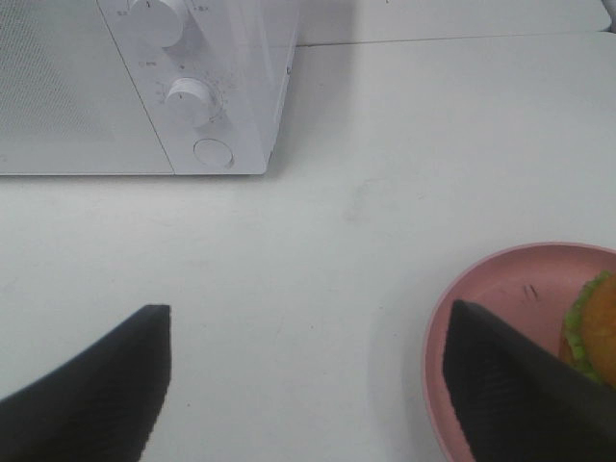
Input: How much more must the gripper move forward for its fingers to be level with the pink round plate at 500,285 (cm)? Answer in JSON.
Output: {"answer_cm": 21}
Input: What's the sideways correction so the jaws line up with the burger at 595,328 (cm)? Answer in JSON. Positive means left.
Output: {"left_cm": -16}
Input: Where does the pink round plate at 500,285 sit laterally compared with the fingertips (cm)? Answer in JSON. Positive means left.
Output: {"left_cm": -15}
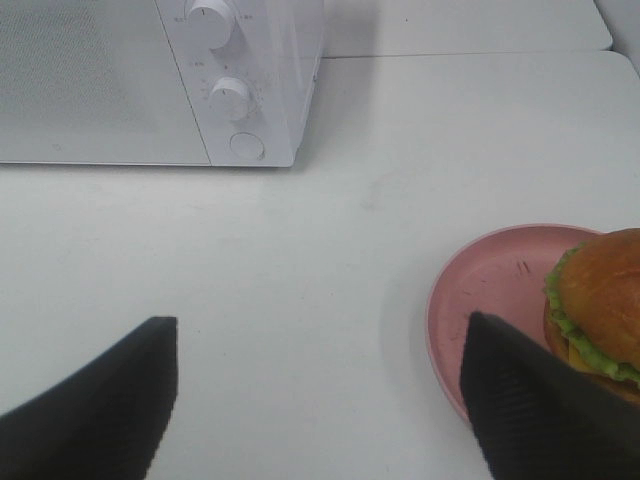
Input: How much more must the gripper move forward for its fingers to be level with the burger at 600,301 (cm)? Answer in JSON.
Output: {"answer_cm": 17}
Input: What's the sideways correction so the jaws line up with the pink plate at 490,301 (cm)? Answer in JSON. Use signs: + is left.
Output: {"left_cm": -15}
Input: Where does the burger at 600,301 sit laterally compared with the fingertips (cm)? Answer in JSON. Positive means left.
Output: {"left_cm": -18}
